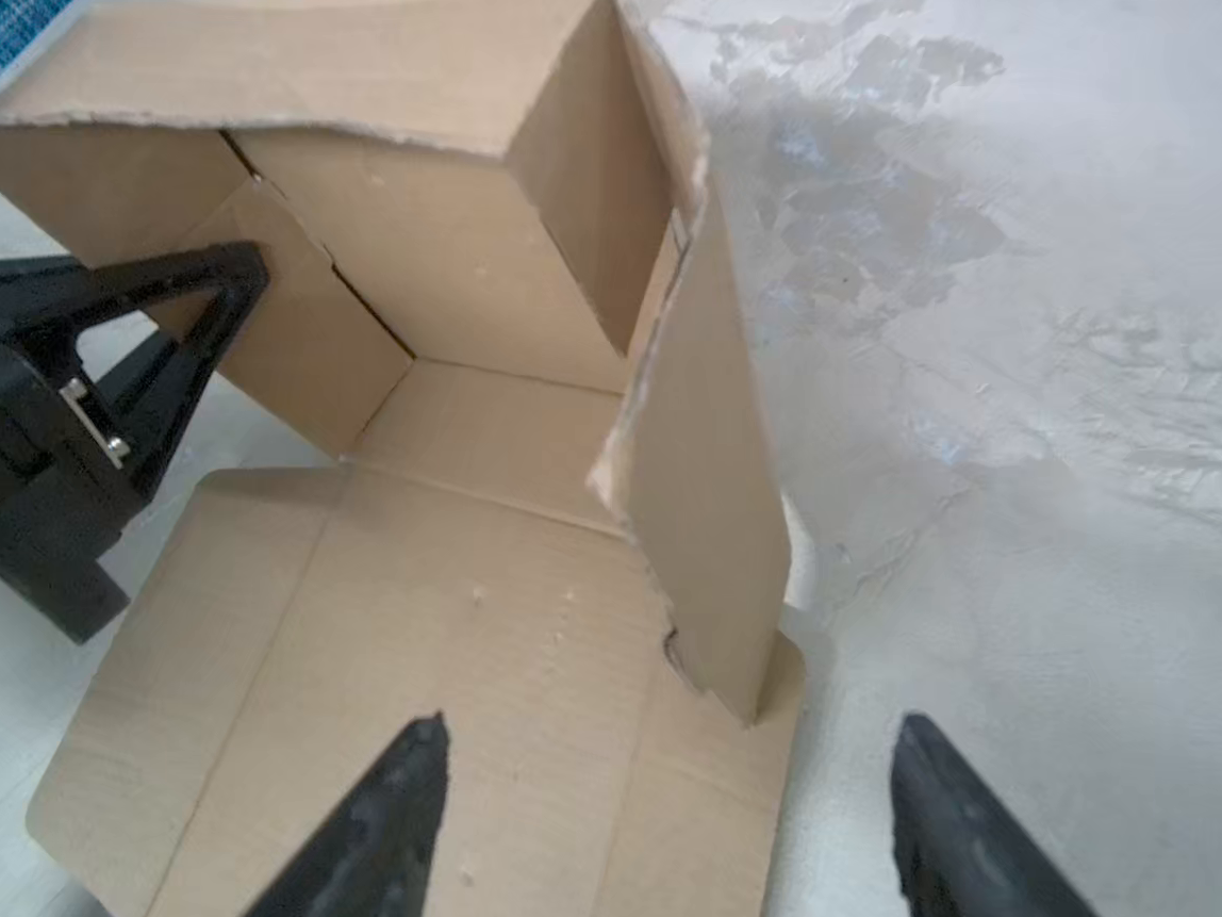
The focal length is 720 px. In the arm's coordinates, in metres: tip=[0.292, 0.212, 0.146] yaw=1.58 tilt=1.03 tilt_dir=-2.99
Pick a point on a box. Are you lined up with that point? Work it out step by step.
Box: pixel (447, 146)
Going straight down, the gripper lands at: (764, 795)
Gap right in the image: about -0.030 m
Gap up in the image: about 0.086 m
Image right, in the arm's axes = (cos(yaw), sin(yaw)) = (cos(1.58), sin(1.58)) = (-0.009, 1.000)
Image up, in the arm's axes = (-sin(yaw), cos(yaw)) = (-1.000, -0.009)
Move = gap right * image right + gap up * image up = -0.030 * (-0.009, 1.000) + 0.086 * (-1.000, -0.009) = (-0.086, -0.031) m
New position = tip + move = (0.292, 0.212) + (-0.086, -0.031) = (0.206, 0.181) m
Distance to move = sqrt((-0.086)^2 + (-0.031)^2) = 0.091 m
Lined up (within 0.02 m)? 0.091 >= 0.02, so no
